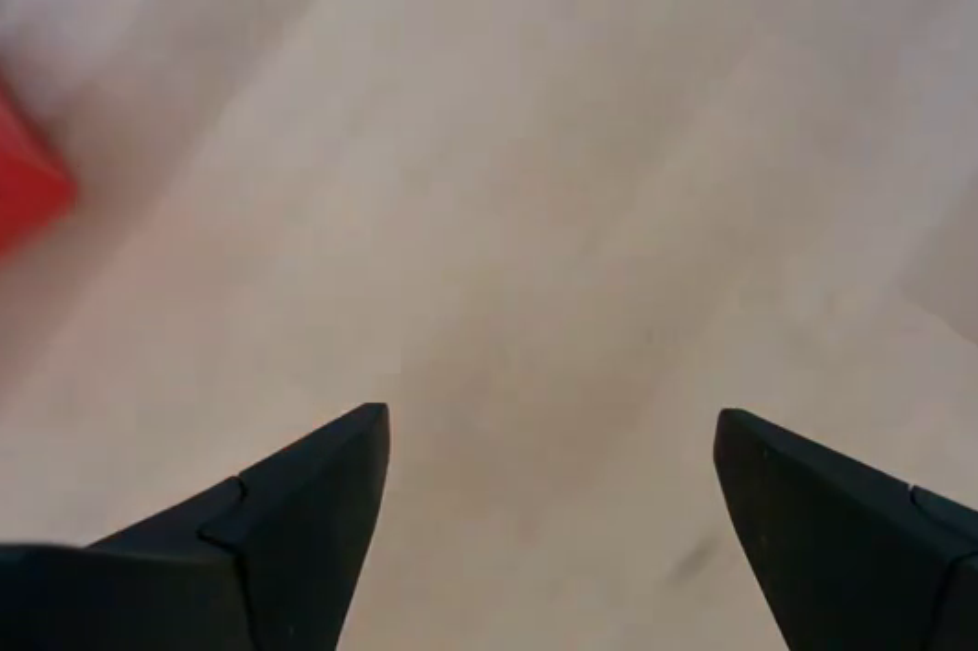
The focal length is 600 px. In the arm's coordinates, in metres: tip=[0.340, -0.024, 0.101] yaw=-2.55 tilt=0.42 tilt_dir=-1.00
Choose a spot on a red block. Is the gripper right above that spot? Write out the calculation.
Red block: at (0, 190)
Going straight down, the gripper lands at: (520, 400)
Gap right in the picture ≈ -0.166 m
Gap up in the picture ≈ 0.068 m
Picture right, in the arm's axes = (cos(yaw), sin(yaw)) = (cos(-2.55), sin(-2.55)) = (-0.830, -0.558)
Picture up, in the arm's axes = (-sin(yaw), cos(yaw)) = (0.558, -0.830)
Move = gap right * picture right + gap up * picture up = -0.166 * (-0.830, -0.558) + 0.068 * (0.558, -0.830) = (0.176, 0.036) m
Target = tip + move = (0.340, -0.024) + (0.176, 0.036) = (0.516, 0.012) m
Length of the move = sqrt(0.176^2 + 0.036^2) = 0.180 m
Lined up (within 0.02 m)? 0.180 >= 0.02, so no
